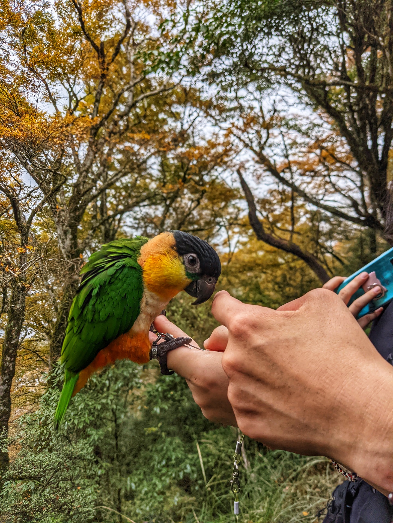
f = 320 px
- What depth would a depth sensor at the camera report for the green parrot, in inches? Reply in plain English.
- From the viewpoint of this photo, the green parrot is 10.7 inches away.
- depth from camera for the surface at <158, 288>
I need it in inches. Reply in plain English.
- The depth of the surface at <158, 288> is 11.1 inches.
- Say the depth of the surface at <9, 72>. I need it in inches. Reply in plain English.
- From where the picture was taken, the surface at <9, 72> is about 8.7 inches away.
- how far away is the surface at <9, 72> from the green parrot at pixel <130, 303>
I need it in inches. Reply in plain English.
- The straight-line distance between the green parrot at pixel <130, 303> and the surface at <9, 72> is 7.4 inches.
